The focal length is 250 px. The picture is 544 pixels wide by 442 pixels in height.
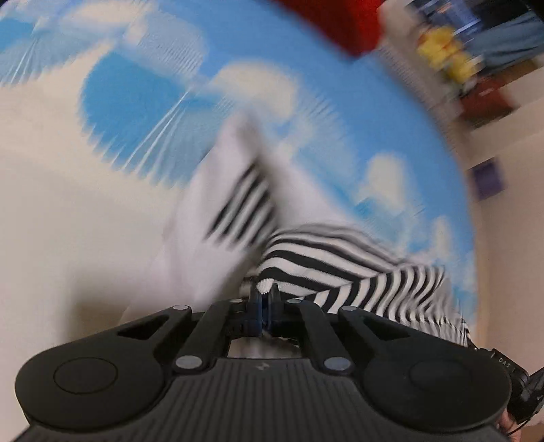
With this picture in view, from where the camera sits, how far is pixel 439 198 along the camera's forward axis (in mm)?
576

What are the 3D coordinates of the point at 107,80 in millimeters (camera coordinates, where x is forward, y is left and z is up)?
(193, 168, 155)

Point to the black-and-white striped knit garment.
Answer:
(357, 272)

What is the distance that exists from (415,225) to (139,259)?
47.9cm

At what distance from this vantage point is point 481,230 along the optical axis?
77.8cm

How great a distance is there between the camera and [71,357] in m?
0.048

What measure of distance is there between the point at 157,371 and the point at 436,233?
62.9 centimetres

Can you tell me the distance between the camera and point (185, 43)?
0.258 metres

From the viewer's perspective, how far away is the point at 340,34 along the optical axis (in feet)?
1.594

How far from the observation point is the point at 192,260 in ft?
0.678

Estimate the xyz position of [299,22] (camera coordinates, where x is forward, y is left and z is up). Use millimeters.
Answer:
(435, -74, 470)

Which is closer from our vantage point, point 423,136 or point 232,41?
point 232,41

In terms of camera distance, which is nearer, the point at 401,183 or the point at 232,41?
the point at 232,41

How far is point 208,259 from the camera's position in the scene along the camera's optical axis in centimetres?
21.4

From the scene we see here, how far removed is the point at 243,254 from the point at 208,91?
0.625 feet

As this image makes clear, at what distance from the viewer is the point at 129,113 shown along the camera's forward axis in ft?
0.666

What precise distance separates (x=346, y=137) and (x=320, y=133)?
66mm
